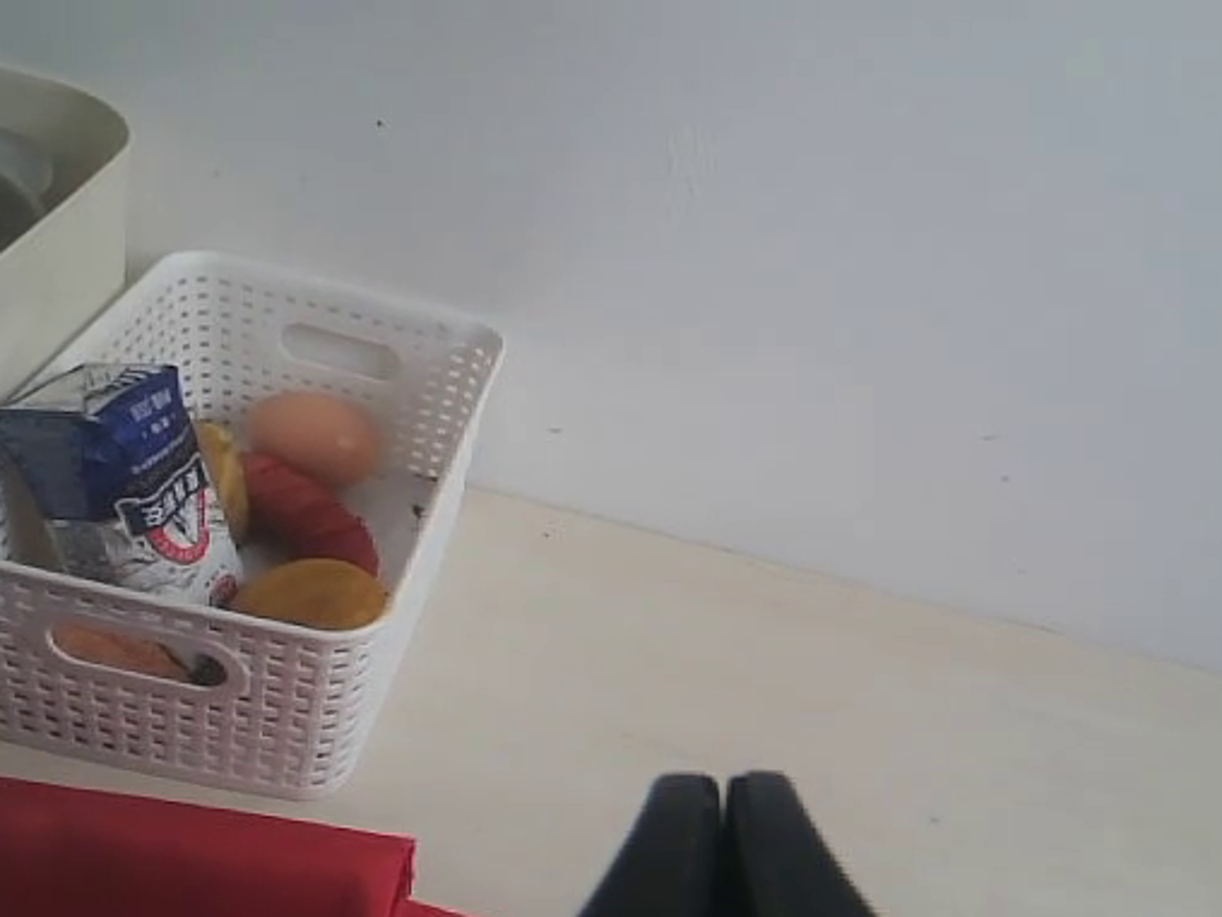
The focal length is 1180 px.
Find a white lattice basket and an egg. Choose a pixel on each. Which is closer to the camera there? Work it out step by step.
White lattice basket: pixel (282, 728), depth ≈ 39.1 cm
Egg: pixel (321, 434), depth ≈ 53.0 cm
Depths: 39.1 < 53.0
Answer: white lattice basket
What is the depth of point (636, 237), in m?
0.503
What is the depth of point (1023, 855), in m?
0.480
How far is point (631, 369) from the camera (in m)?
0.541
